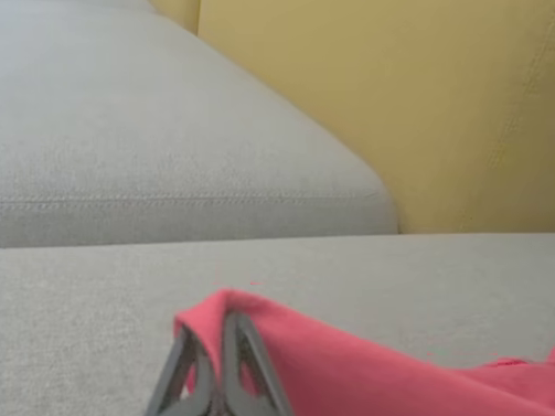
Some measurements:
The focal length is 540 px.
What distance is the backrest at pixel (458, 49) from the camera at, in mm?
656mm
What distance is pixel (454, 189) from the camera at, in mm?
666mm
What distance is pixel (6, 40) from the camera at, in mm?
880mm
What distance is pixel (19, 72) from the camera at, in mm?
709mm
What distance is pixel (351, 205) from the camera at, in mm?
633mm
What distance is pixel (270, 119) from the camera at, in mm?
739mm
